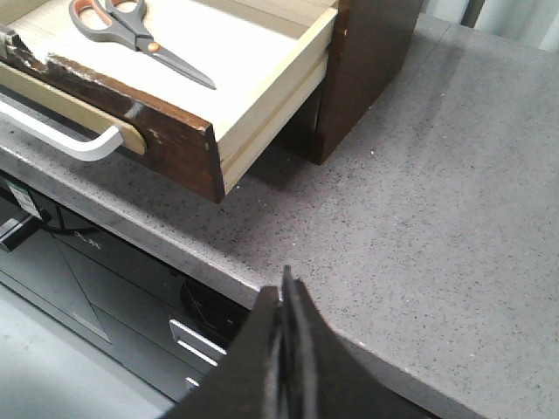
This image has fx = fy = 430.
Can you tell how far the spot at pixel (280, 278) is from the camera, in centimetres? 39.2
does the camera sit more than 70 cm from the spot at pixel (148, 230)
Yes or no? no
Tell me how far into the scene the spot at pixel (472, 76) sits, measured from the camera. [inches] 25.2
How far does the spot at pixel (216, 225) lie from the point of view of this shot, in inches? 16.8
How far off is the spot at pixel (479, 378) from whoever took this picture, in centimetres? 34.3
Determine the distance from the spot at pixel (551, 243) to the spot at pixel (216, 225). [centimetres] 33.9
